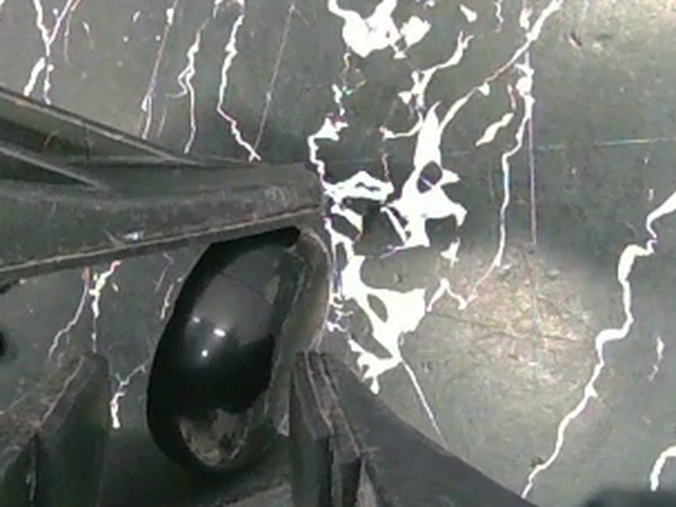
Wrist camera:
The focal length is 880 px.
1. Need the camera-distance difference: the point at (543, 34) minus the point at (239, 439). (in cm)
~8.9 centimetres.
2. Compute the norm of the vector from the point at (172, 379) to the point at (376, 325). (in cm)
~13.3 centimetres.
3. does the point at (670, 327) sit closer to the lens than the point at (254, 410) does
No.
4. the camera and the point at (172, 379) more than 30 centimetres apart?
No.
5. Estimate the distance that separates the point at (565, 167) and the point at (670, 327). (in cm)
~5.1 centimetres.
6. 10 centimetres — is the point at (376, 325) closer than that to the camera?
No.
